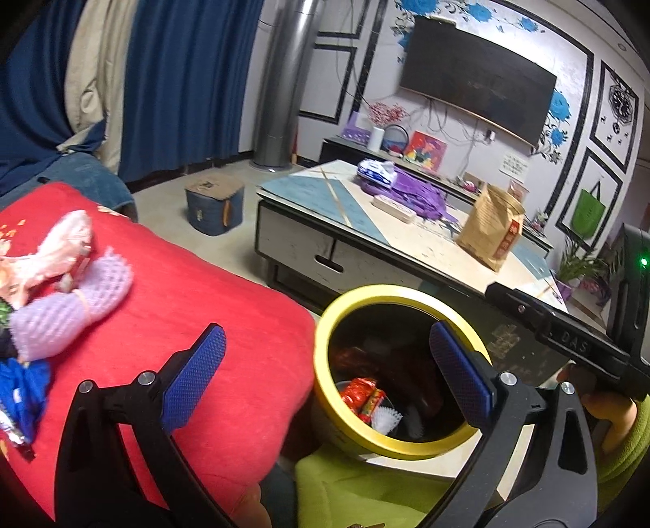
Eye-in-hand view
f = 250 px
pixel (370, 84) range from camera ... 178 cm
additional distance the blue stool at (215, 203) beyond the brown paper bag at (492, 228) ... 47 cm
the red cushion at (183, 309) distance from lens ... 20 cm
depth at the coffee table at (325, 228) ... 75 cm
lens-to-pixel (388, 76) distance ... 168 cm
depth to the red wrapper at (360, 394) ... 45 cm
